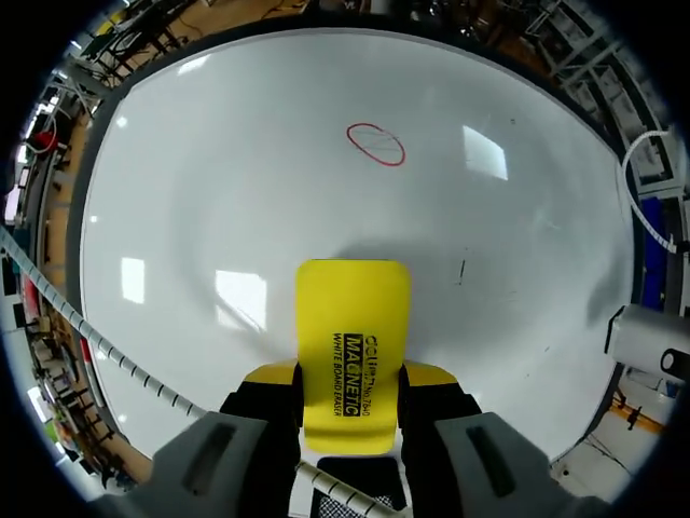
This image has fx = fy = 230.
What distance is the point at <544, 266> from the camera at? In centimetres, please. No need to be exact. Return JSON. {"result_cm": 15}
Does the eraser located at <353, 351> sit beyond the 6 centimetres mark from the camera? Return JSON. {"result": true}
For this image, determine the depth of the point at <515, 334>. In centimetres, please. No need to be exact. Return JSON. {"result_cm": 15}
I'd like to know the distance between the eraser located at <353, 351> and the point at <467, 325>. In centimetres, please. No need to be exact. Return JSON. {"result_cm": 10}
